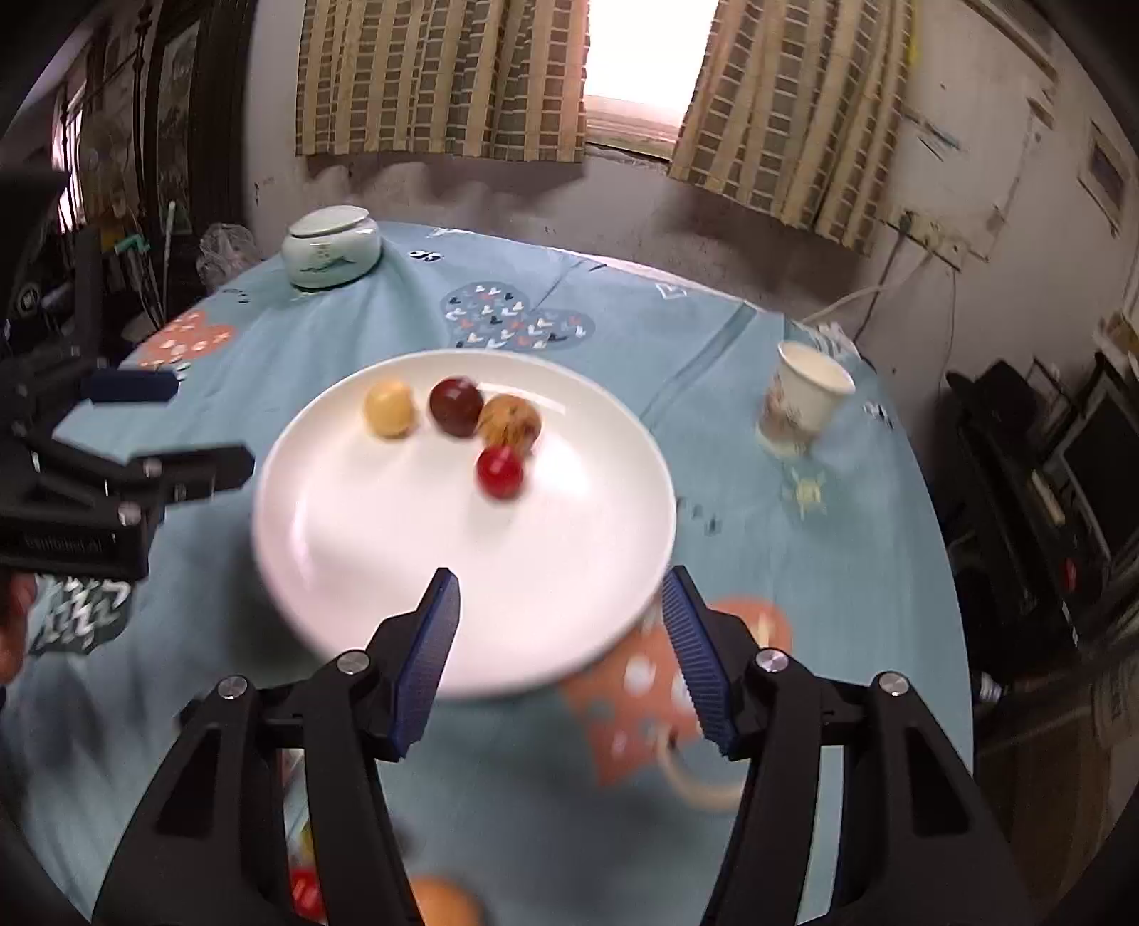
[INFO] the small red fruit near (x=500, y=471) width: 30 millimetres
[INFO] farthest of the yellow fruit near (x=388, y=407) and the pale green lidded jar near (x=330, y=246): the pale green lidded jar
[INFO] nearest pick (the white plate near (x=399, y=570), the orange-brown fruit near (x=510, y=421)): the white plate
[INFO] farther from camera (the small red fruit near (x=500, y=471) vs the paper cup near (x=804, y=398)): the paper cup
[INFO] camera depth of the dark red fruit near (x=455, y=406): 287 millimetres
